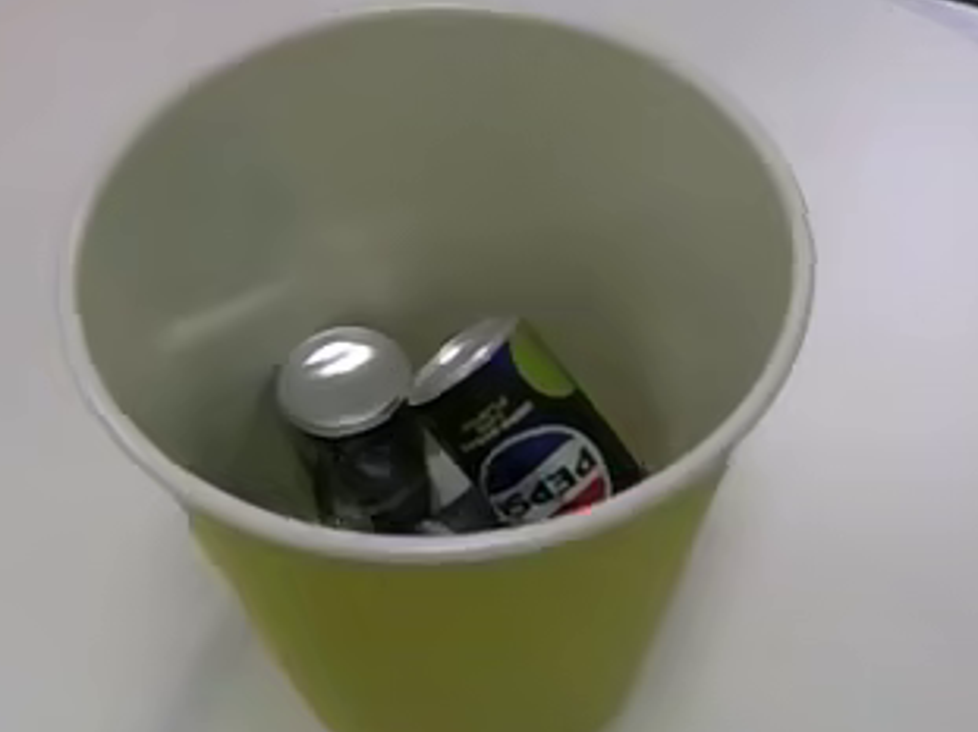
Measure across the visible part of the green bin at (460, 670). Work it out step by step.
Real size ≈ 21.9 cm
Opposite edges: (263, 640), (571, 25)
Size in the image = sqrt((571 - 263)^2 + (640 - 25)^2) = 688 px
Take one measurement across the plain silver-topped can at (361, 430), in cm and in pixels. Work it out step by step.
Real size ≈ 4.6 cm
Opposite edges: (296, 444), (416, 419)
Size in the image = sqrt((416 - 296)^2 + (444 - 419)^2) = 123 px
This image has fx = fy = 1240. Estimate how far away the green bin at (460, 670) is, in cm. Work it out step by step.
Distance = focal length * real size / size in the image = 1240 * 21.9 / 688 = 39.5 cm
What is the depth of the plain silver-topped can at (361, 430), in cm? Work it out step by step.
Distance = focal length * real size / size in the image = 1240 * 4.6 / 123 = 46.4 cm
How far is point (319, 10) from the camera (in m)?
0.765
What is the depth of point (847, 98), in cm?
71.7
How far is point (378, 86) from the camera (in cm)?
41.3
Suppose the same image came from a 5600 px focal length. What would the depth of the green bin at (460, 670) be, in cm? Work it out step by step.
Distance = focal length * real size / size in the image = 5600 * 21.9 / 688 = 178.3 cm
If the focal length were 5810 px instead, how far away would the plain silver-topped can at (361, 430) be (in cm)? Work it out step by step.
Distance = focal length * real size / size in the image = 5810 * 4.6 / 123 = 217.3 cm
